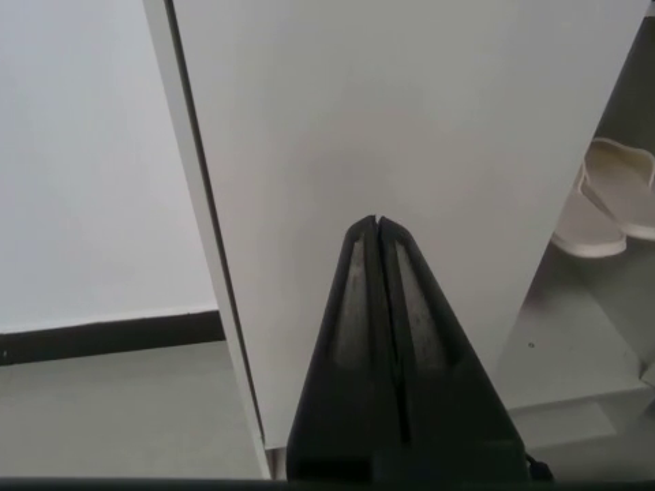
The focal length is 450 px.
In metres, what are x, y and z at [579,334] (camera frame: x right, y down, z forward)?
(0.348, 0.124, 0.600)

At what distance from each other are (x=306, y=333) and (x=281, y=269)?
0.073 m

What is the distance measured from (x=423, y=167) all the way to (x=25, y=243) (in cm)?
56.1

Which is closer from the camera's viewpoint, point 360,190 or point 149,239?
point 360,190

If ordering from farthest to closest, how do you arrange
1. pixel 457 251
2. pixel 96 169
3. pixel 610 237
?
pixel 96 169 > pixel 610 237 > pixel 457 251

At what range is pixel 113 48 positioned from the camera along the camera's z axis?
1.511 ft

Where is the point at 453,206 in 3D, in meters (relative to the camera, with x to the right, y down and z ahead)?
(0.083, -0.026, 0.291)

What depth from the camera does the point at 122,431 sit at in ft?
2.128

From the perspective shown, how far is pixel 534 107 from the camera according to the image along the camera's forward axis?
25.3 centimetres

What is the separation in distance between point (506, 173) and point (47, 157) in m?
0.505

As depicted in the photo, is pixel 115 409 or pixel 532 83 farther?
pixel 115 409

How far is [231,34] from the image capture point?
203 millimetres

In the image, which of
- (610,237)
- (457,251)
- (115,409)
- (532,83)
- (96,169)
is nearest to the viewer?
(532,83)

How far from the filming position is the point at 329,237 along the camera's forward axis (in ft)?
0.950

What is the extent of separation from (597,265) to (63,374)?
0.836 metres

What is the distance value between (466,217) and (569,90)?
0.317 feet

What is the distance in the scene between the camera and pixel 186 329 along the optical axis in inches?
28.48

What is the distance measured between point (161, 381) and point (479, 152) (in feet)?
2.046

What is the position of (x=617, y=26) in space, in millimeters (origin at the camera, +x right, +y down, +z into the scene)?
(154, -116, 230)

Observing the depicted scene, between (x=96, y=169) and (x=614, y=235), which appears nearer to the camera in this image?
(x=614, y=235)

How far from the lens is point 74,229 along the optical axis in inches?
23.21

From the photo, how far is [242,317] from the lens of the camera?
0.322m

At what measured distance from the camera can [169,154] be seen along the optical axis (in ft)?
1.766
